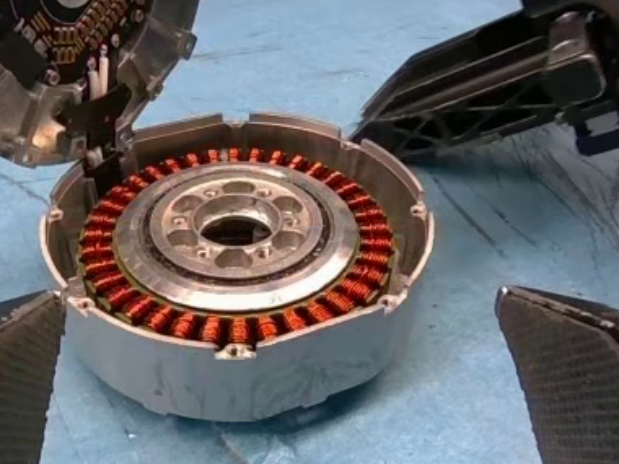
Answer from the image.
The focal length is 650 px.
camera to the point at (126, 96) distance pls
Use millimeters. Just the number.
160
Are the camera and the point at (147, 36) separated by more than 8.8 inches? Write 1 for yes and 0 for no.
0
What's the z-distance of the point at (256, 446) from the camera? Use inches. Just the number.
5
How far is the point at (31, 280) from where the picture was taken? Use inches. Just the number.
7
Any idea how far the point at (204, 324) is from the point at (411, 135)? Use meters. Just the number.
0.11
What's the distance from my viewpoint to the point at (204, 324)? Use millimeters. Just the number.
134
